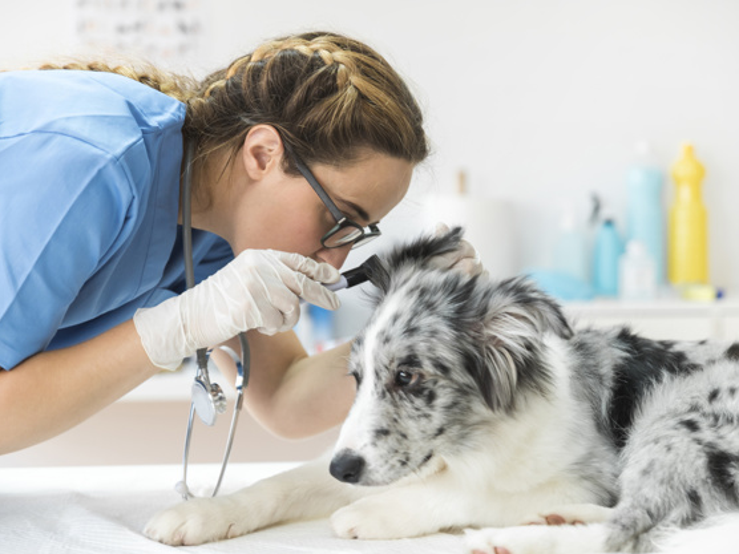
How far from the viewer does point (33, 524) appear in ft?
4.62

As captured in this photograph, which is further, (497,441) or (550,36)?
(550,36)

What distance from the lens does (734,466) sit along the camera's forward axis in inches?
45.9

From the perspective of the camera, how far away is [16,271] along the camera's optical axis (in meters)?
1.26

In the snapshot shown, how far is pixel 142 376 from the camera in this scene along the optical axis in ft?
4.59

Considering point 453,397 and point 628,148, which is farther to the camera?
point 628,148

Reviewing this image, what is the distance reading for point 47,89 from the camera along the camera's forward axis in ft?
4.62

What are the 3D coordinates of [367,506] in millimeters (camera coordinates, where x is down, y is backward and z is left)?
(398, -1342, 4)

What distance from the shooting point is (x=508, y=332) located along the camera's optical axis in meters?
1.39

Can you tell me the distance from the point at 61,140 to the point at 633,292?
117 inches

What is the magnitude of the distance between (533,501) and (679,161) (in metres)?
3.00

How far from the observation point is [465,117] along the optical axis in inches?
160

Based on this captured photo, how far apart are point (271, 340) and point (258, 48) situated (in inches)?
28.7

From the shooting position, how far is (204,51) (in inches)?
156

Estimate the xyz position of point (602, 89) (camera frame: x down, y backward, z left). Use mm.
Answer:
(-971, -4031, -1208)

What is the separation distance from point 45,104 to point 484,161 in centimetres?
295

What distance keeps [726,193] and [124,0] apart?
324cm

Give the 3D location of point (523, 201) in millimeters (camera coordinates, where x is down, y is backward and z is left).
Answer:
(-396, -4060, -802)

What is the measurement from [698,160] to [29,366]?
3561 mm

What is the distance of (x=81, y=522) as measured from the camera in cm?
141

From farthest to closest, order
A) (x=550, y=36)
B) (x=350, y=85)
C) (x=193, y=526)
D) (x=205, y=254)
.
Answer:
(x=550, y=36) → (x=205, y=254) → (x=350, y=85) → (x=193, y=526)

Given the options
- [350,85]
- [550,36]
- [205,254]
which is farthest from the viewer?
[550,36]
